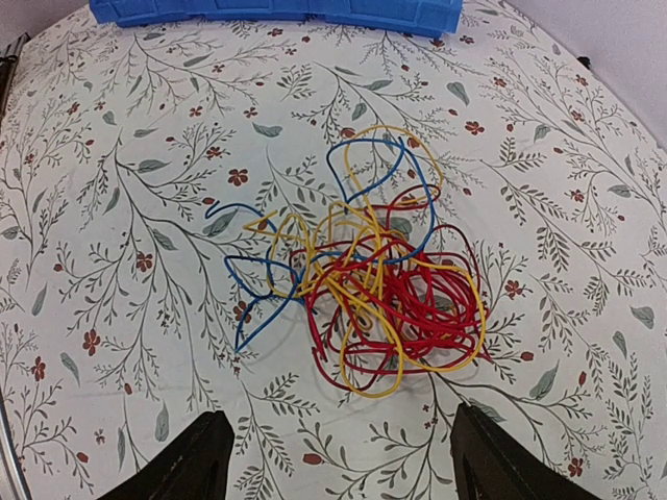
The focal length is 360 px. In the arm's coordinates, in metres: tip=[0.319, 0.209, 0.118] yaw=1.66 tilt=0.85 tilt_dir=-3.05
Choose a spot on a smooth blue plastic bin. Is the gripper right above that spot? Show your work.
Smooth blue plastic bin: pixel (429, 18)
Going straight down, the gripper lands at: (340, 410)
Error right in the picture ≈ 0.096 m
Error up in the picture ≈ 0.333 m
Picture right, in the arm's axes = (cos(yaw), sin(yaw)) = (cos(1.66), sin(1.66)) = (-0.089, 0.996)
Picture up, in the arm's axes = (-sin(yaw), cos(yaw)) = (-0.996, -0.089)
Move = error right · picture right + error up · picture up = 0.096 · (-0.089, 0.996) + 0.333 · (-0.996, -0.089) = (-0.340, 0.066) m
Goal = tip + move = (0.319, 0.209) + (-0.340, 0.066) = (-0.021, 0.275) m
Distance to move = √((-0.340)² + 0.066²) = 0.346 m
Lined up (within 0.02 m)? 0.346 ≥ 0.02, so no
